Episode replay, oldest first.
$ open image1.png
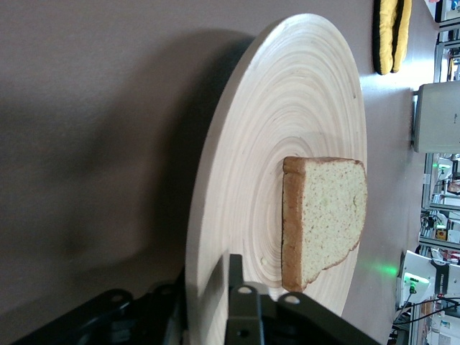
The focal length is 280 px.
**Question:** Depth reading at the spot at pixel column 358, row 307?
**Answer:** Roughly 22.7 inches from the viewpoint.

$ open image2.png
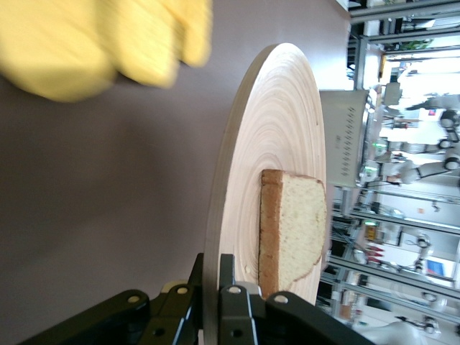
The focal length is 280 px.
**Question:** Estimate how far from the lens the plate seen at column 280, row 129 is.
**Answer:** Somewhere near 10.2 inches.

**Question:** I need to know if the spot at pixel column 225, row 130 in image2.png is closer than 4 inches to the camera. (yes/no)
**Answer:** No.

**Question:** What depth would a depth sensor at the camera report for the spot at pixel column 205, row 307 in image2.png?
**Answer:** It's roughly 5.1 inches from the lens.

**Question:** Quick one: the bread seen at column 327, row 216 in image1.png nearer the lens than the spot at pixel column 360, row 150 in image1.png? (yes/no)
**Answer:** Yes.

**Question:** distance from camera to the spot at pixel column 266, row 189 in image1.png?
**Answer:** Its depth is about 8.4 inches.

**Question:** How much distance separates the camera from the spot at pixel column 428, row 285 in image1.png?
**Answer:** 39.5 inches from the camera.

